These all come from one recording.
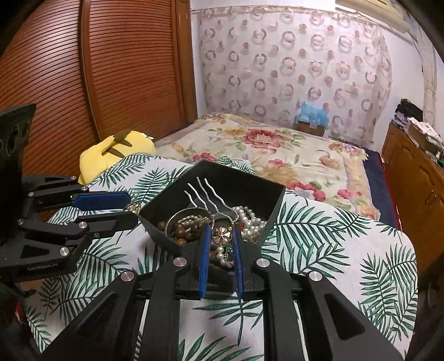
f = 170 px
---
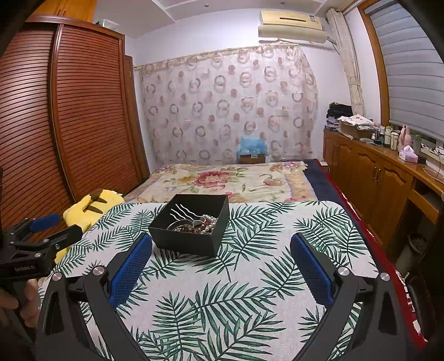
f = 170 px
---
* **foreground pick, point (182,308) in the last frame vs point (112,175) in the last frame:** point (182,308) in the last frame
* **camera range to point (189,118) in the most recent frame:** 206.7 cm
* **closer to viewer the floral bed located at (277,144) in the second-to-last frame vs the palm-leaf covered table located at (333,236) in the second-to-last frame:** the palm-leaf covered table
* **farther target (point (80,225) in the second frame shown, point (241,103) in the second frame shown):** point (241,103) in the second frame shown
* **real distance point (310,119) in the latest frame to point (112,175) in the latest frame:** 220.4 cm
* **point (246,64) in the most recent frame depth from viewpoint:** 168.4 cm
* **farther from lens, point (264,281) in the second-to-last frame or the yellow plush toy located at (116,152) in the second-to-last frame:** the yellow plush toy located at (116,152) in the second-to-last frame
